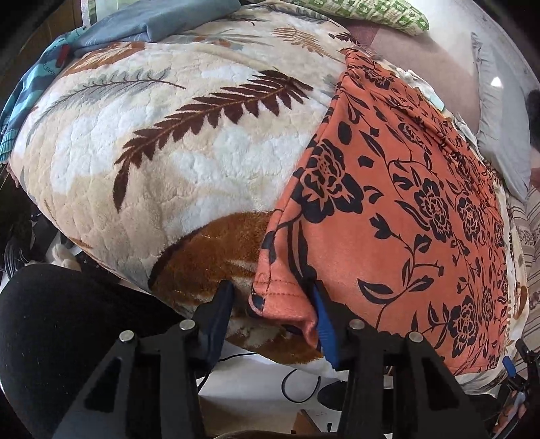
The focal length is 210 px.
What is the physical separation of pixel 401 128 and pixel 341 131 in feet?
0.40

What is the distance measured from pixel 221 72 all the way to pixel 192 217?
0.550 ft

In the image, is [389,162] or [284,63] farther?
[284,63]

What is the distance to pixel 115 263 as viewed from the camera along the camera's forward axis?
12.3cm

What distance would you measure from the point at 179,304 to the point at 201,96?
0.17 metres

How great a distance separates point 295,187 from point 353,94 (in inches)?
6.63

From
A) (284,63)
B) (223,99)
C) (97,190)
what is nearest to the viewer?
(97,190)

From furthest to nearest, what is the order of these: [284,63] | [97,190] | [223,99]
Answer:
[284,63] > [223,99] > [97,190]

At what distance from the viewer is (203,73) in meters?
0.16

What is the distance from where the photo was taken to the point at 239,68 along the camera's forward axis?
0.17m

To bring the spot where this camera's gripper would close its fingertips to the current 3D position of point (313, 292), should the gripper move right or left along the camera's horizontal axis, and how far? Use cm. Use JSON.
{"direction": "right", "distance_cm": 2.4}

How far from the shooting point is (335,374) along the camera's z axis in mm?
131

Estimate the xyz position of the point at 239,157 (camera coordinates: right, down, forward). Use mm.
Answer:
(-21, -52, 137)

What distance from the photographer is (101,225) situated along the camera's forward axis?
11.4cm

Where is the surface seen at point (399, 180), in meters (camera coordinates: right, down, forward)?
(0.123, -0.049, 0.163)

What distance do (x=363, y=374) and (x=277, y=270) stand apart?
65 mm

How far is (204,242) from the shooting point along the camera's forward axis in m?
0.12

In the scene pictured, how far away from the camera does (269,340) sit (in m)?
0.13

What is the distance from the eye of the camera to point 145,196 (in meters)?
0.12

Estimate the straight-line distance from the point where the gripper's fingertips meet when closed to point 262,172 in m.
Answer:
0.08

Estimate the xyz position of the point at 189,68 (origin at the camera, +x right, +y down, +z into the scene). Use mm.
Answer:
(-87, -179, 161)

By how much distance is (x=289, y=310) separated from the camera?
93mm

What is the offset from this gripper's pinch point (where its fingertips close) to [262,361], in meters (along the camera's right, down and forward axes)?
(-0.020, 0.318, 0.359)

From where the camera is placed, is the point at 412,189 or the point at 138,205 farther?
the point at 412,189

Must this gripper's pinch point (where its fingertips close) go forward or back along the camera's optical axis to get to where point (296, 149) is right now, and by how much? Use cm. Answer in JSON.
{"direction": "forward", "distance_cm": 2.2}

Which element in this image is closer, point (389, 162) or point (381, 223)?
point (381, 223)
